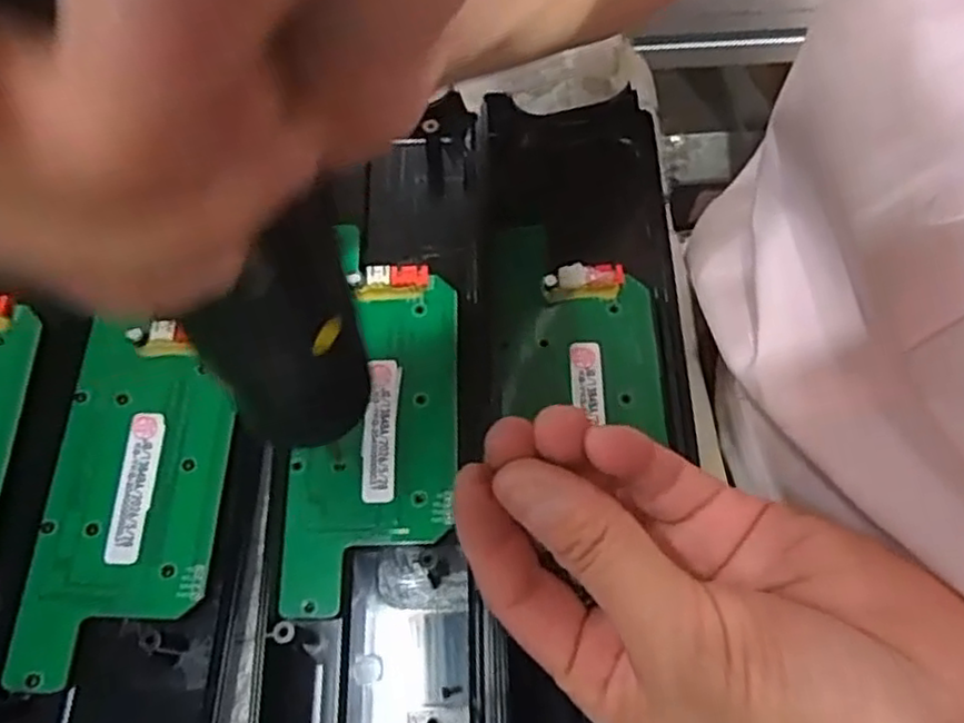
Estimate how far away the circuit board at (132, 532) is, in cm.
24.2
